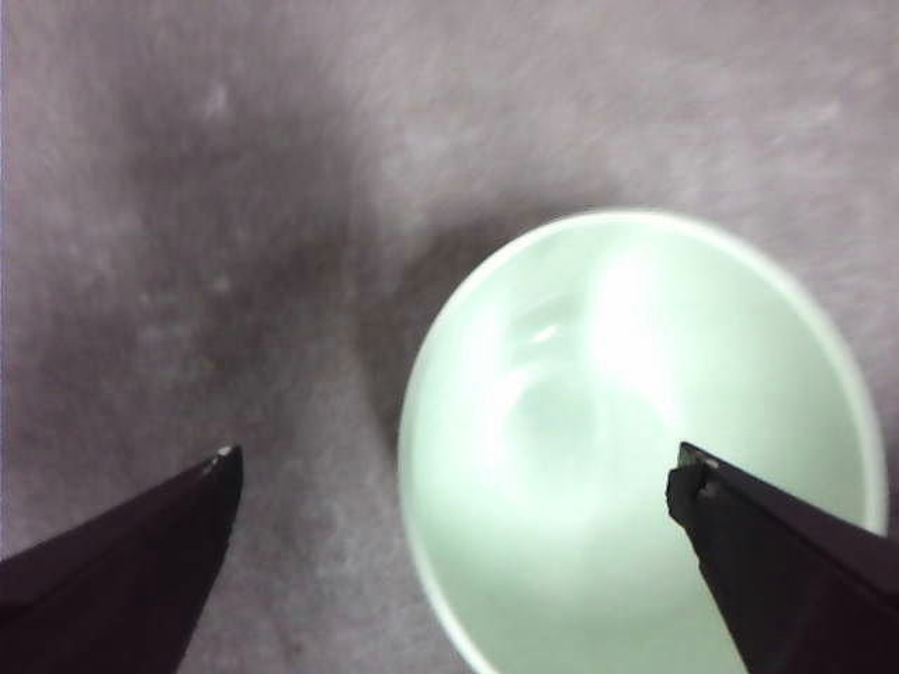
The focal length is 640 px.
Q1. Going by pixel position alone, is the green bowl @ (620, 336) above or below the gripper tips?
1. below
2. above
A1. 2.

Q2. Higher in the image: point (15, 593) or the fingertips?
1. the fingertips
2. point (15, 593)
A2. 1.

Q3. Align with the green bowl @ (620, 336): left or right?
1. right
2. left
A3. 1.

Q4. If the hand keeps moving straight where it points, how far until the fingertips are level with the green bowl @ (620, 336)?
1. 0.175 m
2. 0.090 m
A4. 2.

